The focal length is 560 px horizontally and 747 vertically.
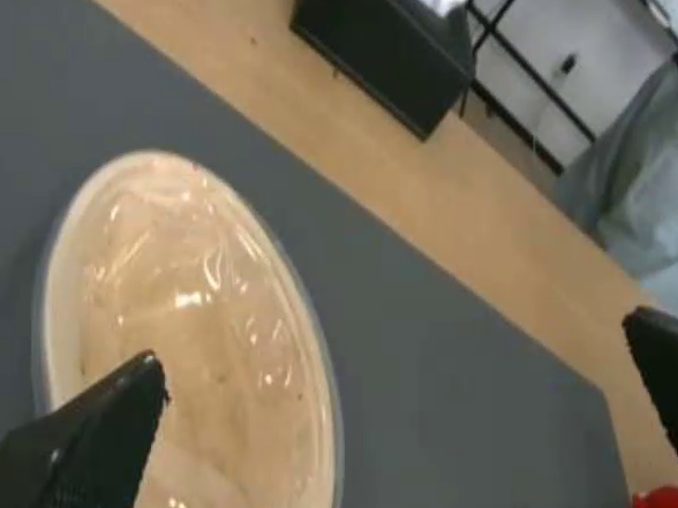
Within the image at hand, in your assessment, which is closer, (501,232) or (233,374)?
(233,374)

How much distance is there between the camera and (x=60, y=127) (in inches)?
14.13

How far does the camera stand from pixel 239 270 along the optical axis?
1.106 ft

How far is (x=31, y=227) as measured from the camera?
1.049 ft

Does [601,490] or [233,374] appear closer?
[233,374]

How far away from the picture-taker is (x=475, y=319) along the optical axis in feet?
1.816

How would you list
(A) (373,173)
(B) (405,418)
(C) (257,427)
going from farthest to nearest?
(A) (373,173)
(B) (405,418)
(C) (257,427)

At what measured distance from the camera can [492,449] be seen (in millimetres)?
469

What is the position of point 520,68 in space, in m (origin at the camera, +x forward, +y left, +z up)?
(2.721, -0.888, 0.667)

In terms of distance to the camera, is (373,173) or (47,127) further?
(373,173)

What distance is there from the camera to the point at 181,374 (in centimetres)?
31.9

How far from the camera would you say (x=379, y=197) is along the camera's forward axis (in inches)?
22.94

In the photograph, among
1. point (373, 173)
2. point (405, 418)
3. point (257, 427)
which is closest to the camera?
point (257, 427)

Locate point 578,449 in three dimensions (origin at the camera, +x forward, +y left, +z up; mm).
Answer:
(552, -244, -150)

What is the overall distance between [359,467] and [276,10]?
40.9cm

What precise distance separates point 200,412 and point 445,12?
49.9cm

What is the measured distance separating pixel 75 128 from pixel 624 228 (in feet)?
3.648

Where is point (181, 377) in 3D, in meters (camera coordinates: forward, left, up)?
(0.318, 0.088, -0.053)

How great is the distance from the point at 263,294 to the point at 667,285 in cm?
107.9

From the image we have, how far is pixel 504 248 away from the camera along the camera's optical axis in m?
0.684

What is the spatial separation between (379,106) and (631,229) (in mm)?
744

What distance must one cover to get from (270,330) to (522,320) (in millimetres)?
389

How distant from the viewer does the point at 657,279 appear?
1.139 m
